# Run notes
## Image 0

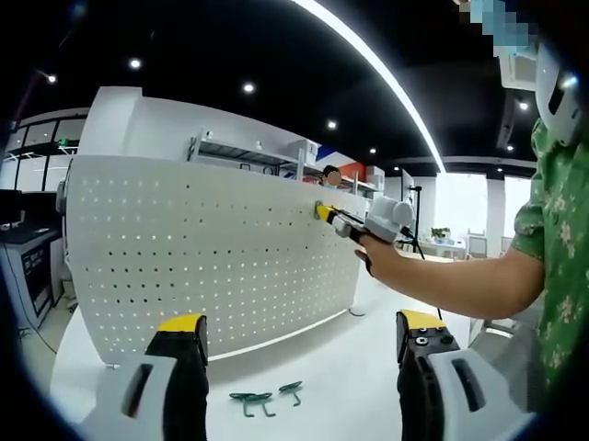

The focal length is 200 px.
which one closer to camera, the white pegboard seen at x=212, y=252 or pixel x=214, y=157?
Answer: the white pegboard seen at x=212, y=252
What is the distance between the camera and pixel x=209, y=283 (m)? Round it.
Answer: 0.3 m
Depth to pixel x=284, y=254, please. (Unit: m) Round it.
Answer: 0.4 m
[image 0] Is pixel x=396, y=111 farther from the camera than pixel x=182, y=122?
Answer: yes
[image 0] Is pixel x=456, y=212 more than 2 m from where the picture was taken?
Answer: yes
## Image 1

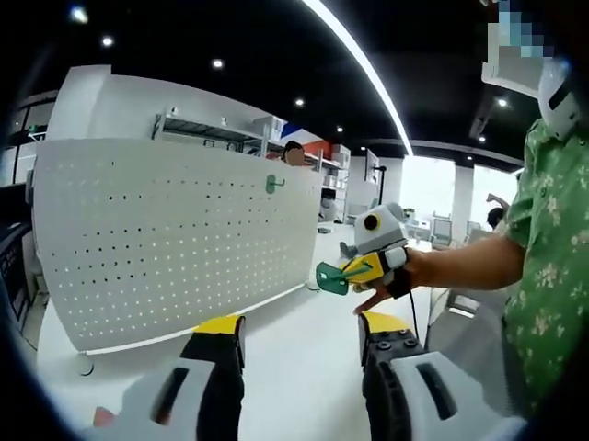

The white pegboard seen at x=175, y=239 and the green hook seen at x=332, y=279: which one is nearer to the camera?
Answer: the green hook
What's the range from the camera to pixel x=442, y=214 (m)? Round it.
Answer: 4.4 m
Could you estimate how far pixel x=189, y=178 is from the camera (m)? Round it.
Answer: 0.3 m
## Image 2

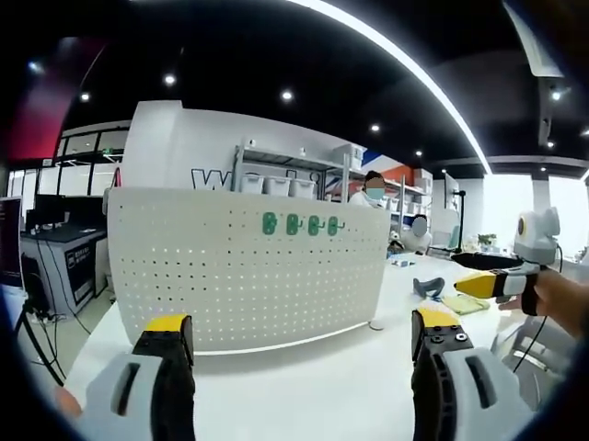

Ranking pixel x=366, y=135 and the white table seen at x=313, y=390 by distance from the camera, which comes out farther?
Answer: pixel x=366, y=135
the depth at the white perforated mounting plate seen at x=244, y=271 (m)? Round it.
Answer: 0.4 m
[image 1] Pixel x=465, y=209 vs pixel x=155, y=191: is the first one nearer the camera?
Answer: no
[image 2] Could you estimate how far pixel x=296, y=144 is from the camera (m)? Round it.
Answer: 3.0 m
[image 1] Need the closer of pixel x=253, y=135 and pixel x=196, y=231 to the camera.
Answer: pixel x=196, y=231
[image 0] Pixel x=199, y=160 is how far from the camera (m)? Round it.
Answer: 2.3 m
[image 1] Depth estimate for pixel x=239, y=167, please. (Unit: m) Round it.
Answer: 0.4 m
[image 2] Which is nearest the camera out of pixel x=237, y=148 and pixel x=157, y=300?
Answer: pixel x=157, y=300
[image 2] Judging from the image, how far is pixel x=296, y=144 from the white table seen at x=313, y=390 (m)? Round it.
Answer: 3.2 m
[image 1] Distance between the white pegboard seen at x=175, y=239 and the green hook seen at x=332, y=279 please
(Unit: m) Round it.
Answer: 0.3 m
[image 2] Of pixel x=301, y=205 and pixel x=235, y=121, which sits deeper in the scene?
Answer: pixel x=235, y=121
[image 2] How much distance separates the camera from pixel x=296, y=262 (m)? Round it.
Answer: 0.4 m
